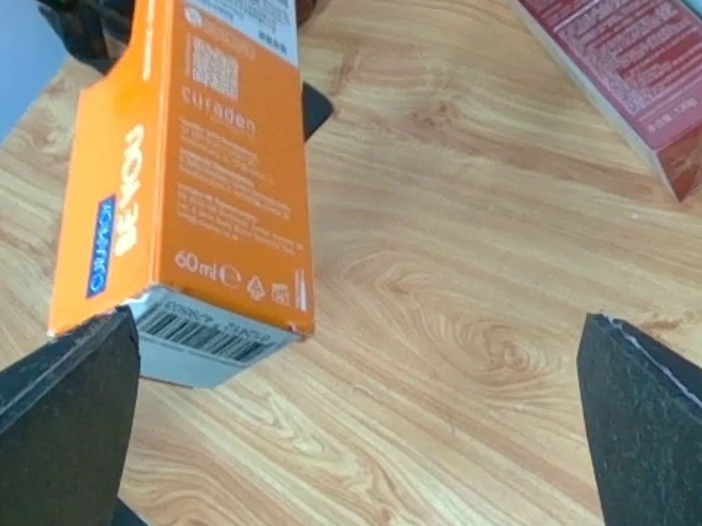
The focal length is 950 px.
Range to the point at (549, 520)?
38.8 cm

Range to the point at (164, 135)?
17.9 cm

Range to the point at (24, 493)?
10.5 cm

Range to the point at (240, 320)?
17.6 cm

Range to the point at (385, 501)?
43.2 cm

